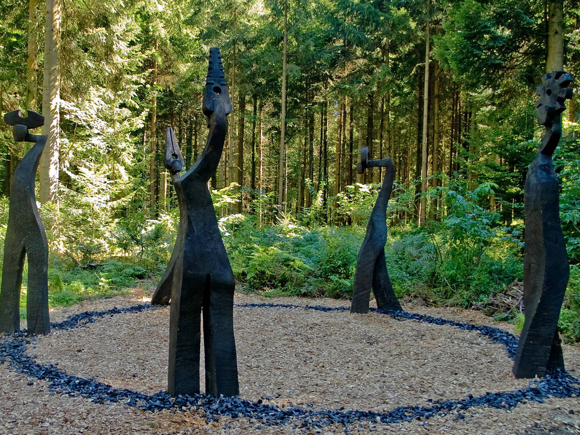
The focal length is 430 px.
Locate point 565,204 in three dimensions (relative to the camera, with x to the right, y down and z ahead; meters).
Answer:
(4.11, -0.19, 6.39)

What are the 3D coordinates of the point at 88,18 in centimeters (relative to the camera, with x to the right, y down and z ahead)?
(-539, -533, 1168)

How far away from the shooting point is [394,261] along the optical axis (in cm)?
907

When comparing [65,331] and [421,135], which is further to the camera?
[421,135]

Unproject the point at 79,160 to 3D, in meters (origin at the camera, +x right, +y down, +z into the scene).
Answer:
(-6.58, -1.78, 13.65)

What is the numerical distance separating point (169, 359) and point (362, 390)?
1679mm

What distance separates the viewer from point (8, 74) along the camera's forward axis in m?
13.2

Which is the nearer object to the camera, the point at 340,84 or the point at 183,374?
the point at 183,374

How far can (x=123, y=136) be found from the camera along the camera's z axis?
1452 centimetres

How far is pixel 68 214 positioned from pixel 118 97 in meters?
5.58

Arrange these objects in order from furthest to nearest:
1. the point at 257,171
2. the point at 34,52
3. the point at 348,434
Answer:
the point at 257,171, the point at 34,52, the point at 348,434

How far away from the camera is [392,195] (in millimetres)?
17684

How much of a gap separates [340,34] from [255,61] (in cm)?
360

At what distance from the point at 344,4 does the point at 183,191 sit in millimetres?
16202

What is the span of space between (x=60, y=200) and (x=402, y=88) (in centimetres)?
1372

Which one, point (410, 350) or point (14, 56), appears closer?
point (410, 350)

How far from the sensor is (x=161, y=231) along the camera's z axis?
10.7 metres

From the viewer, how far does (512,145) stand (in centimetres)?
919

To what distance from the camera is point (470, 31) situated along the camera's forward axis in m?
9.97

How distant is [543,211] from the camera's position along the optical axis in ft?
12.6

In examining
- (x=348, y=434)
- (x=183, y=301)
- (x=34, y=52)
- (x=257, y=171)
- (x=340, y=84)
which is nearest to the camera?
(x=348, y=434)

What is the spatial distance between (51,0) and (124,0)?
2365mm

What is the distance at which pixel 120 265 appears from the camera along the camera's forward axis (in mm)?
9483
